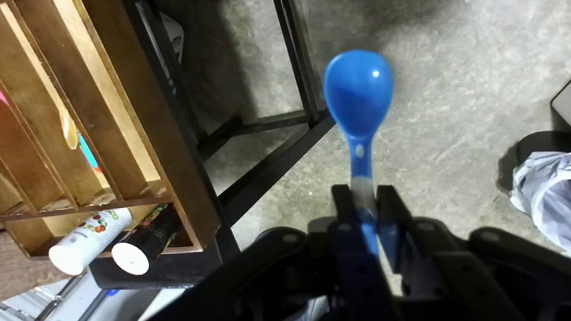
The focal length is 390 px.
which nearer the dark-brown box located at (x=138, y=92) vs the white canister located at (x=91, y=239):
dark-brown box
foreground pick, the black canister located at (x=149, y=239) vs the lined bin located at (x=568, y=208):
black canister
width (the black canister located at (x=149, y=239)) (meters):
0.04
